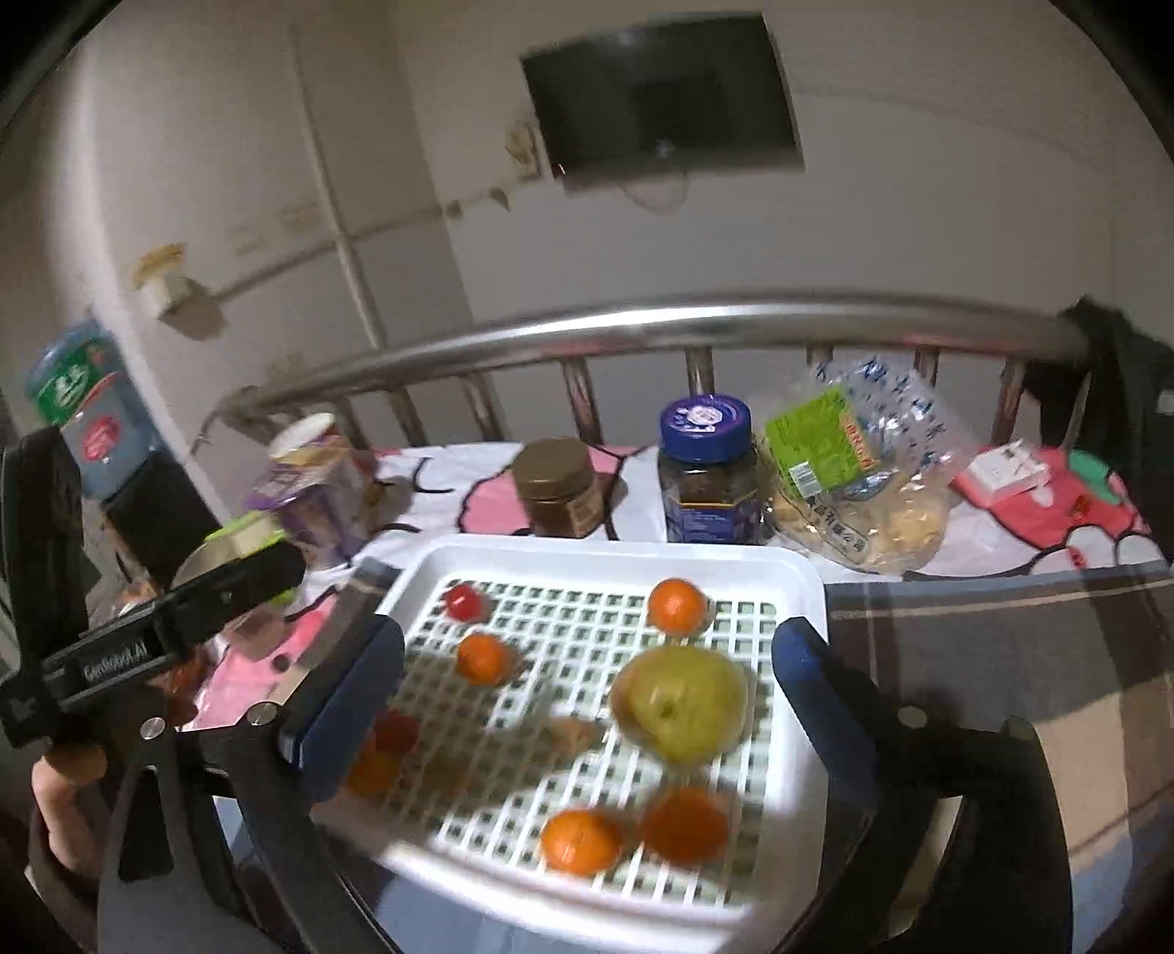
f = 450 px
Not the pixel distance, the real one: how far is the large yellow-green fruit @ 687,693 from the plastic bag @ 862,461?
20.0 centimetres
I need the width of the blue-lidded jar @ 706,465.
6.7 centimetres
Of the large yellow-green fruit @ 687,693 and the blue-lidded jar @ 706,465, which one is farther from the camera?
the blue-lidded jar
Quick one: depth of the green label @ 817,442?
28.3 centimetres
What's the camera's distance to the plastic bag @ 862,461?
26.6 centimetres
